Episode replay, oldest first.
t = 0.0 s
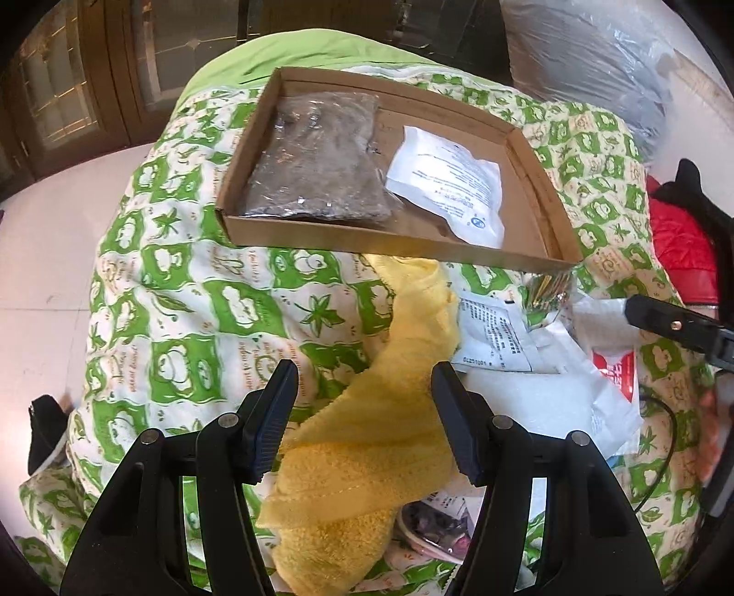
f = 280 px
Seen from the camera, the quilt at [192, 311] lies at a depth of 14 centimetres.
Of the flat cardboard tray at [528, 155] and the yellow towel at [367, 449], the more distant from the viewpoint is the flat cardboard tray.
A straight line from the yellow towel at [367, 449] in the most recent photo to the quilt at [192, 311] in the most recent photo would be 12 centimetres long.
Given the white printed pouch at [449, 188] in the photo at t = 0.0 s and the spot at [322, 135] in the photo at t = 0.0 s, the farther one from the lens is the white printed pouch at [449, 188] in the photo at t = 0.0 s.
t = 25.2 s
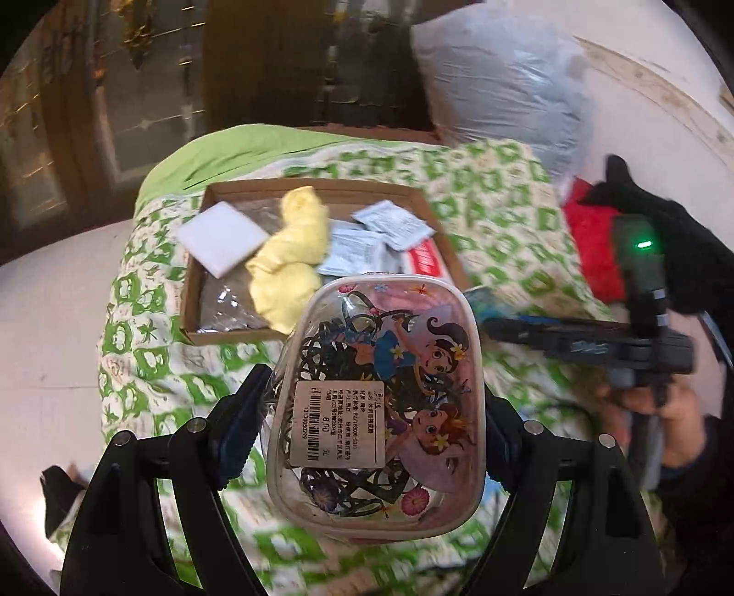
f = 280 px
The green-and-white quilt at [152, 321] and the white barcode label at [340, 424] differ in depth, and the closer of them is the white barcode label.
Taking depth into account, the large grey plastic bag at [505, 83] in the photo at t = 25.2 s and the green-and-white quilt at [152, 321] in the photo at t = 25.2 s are 65 centimetres apart.
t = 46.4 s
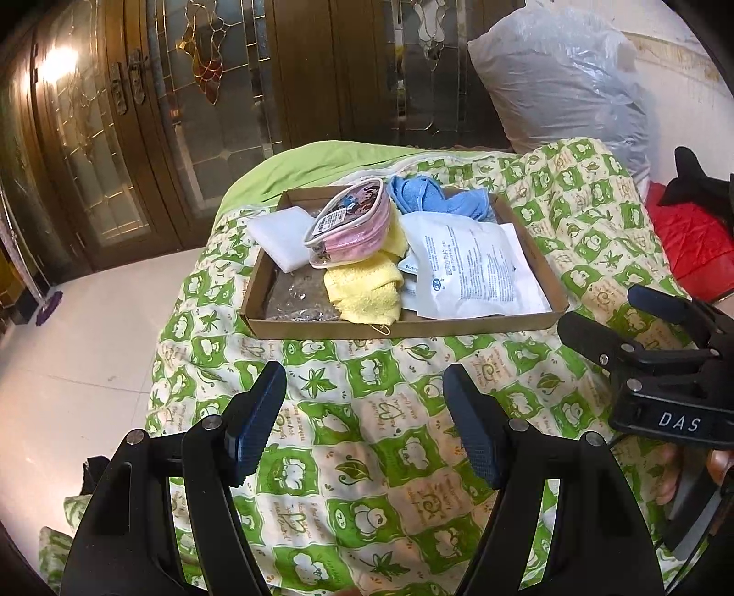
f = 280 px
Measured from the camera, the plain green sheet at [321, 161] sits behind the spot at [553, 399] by 22 centimetres.
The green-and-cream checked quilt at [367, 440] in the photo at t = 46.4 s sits 18 centimetres from the camera.
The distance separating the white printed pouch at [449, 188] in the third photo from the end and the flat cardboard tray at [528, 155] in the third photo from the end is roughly 16 centimetres.
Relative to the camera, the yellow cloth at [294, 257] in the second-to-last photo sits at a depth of 24 centimetres.
